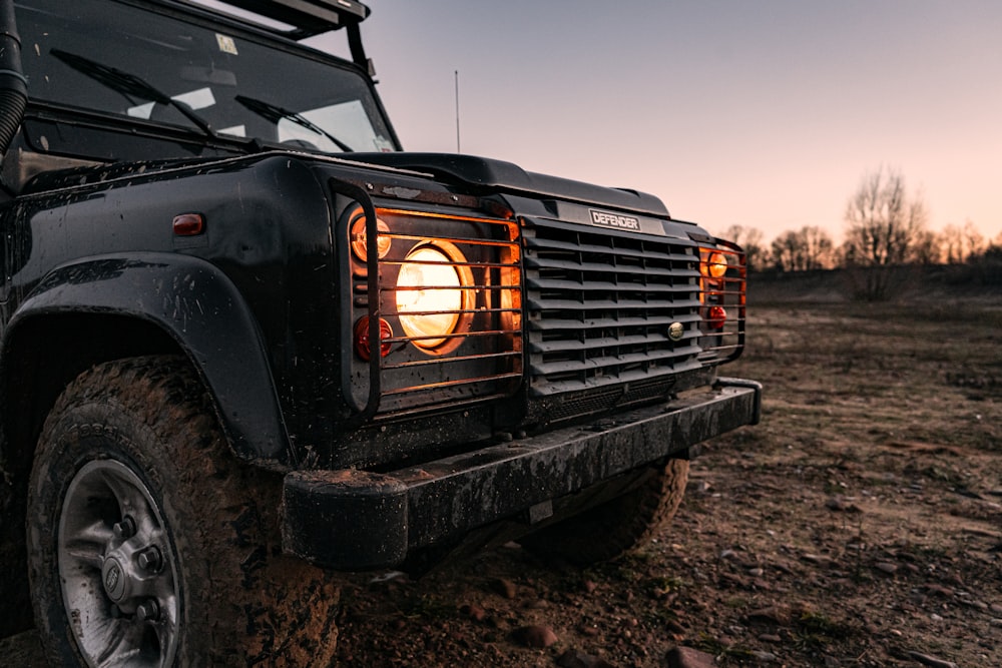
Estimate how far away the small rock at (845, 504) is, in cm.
439.1
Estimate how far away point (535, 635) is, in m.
2.830
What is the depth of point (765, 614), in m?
3.010
